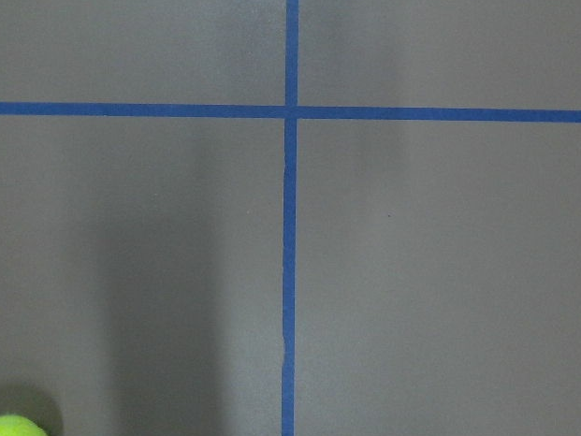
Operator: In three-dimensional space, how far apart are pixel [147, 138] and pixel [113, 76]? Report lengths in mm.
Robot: 58
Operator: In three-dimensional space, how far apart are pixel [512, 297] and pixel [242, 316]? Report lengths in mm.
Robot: 228
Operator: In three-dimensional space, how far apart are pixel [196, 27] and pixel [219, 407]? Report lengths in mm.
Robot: 314
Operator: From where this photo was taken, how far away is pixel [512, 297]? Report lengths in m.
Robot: 0.366
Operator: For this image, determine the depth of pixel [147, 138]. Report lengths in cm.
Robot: 35.3
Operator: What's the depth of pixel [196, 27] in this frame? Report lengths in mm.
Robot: 353
